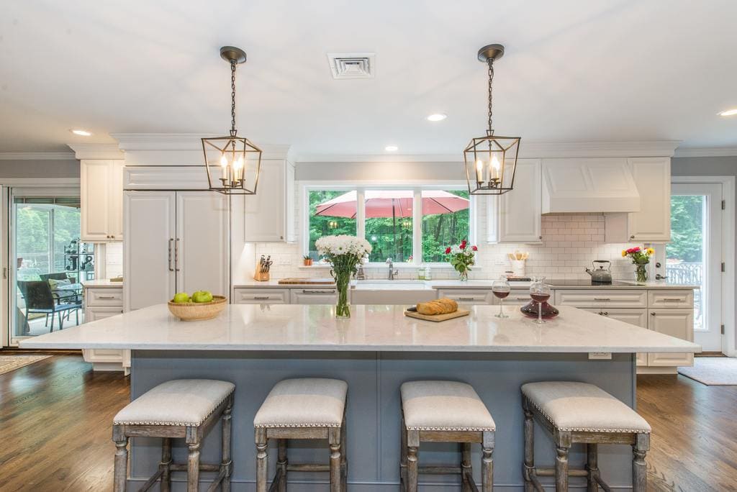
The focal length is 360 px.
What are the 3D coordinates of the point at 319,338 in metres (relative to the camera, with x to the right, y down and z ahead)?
(-0.23, 0.43, 1.68)

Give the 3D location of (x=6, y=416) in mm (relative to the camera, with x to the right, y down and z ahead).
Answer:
(-2890, 1366, 2879)

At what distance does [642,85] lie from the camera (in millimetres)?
2566

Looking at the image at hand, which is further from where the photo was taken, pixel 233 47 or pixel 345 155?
pixel 345 155

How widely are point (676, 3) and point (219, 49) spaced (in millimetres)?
2342

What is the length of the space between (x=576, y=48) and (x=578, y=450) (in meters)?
2.23

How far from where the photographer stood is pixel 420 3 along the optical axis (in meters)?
1.70

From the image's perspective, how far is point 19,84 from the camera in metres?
2.52

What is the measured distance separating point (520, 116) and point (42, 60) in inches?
137

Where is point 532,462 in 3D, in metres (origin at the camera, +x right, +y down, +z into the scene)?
(0.83, 1.10, 1.83)

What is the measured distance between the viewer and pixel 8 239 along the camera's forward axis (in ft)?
15.1

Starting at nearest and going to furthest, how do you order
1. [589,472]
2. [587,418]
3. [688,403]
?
[587,418] → [589,472] → [688,403]

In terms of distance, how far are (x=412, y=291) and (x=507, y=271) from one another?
1.46m

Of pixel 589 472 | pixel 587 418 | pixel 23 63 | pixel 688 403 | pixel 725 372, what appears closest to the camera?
pixel 587 418

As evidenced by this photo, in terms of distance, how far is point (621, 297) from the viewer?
3713 millimetres

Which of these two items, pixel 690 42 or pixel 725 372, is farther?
pixel 725 372

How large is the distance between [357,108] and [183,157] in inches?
77.9

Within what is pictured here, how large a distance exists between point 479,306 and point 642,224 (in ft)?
8.95

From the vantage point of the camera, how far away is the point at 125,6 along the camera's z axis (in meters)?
1.71

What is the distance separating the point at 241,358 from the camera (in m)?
1.95

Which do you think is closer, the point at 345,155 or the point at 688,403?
the point at 688,403

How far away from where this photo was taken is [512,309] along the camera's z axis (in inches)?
94.7

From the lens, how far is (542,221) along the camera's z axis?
4.34m
